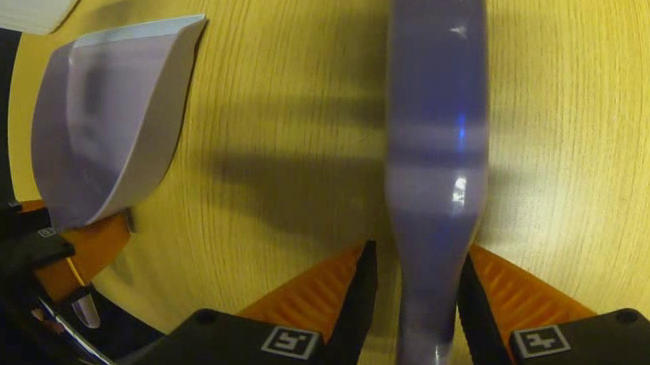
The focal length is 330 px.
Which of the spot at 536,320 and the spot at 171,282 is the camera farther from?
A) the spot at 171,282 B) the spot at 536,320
A
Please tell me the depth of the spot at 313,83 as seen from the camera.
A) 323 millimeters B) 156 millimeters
B
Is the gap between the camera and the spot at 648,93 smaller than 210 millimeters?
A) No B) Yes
B
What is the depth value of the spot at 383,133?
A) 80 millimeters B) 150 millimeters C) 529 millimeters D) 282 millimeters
B
